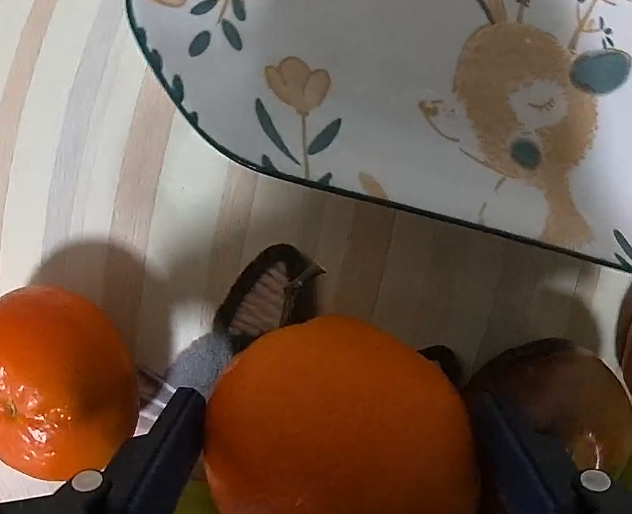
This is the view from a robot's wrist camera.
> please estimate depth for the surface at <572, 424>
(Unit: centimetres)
Around 10.5 centimetres.
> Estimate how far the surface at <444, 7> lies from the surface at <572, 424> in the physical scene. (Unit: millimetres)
Around 145 millimetres.
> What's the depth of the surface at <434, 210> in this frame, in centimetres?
Roughly 12.0 centimetres from the viewpoint.
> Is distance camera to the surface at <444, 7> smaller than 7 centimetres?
no
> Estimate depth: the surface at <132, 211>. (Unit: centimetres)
Approximately 14.2 centimetres.
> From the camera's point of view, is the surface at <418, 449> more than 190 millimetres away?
no
